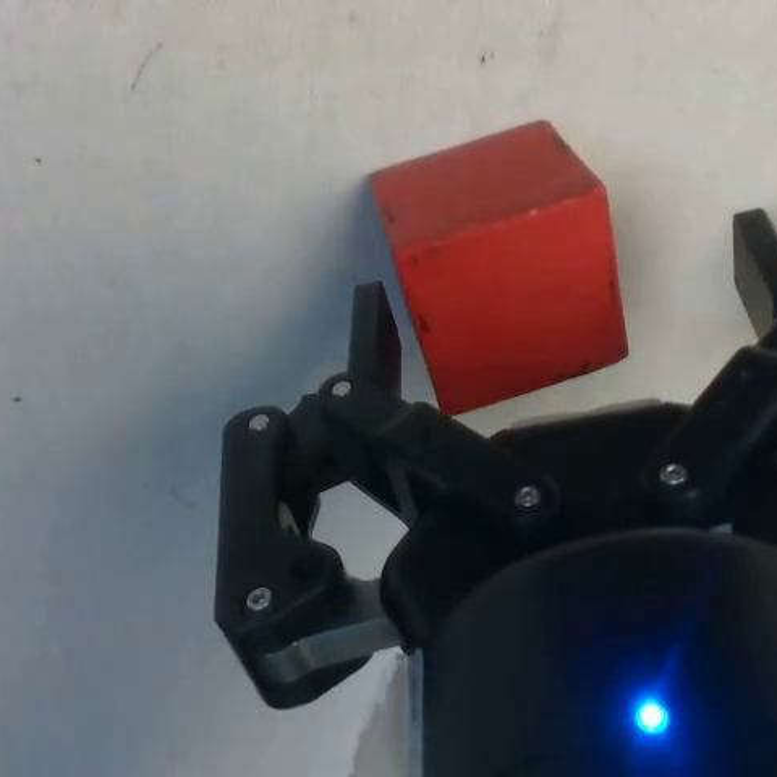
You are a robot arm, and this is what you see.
* **camera range to the red cube:** 22 cm
* **the red cube_width:** 5 cm
